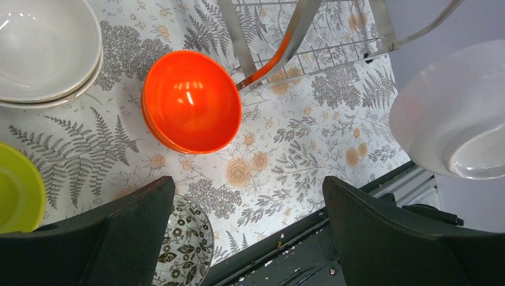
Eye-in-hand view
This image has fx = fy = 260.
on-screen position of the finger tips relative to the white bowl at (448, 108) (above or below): below
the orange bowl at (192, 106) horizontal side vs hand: left
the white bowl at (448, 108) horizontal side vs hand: right
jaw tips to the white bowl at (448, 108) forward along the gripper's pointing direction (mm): 45
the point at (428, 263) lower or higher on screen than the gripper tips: lower
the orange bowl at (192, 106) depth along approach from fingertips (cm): 14.4
